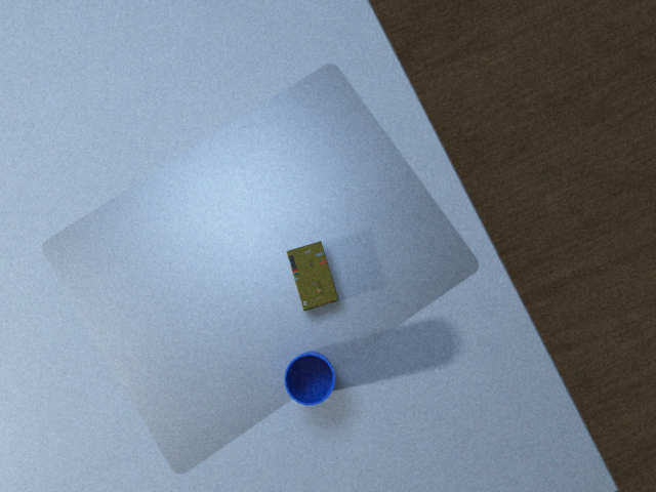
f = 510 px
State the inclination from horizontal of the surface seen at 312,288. 0 deg.
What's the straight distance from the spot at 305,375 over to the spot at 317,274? 86 mm.
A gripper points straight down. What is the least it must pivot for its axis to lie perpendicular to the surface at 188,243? 0 deg.
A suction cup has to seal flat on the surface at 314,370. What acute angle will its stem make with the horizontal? 90 deg.
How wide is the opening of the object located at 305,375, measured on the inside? 35 mm.
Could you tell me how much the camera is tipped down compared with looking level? 81 deg.
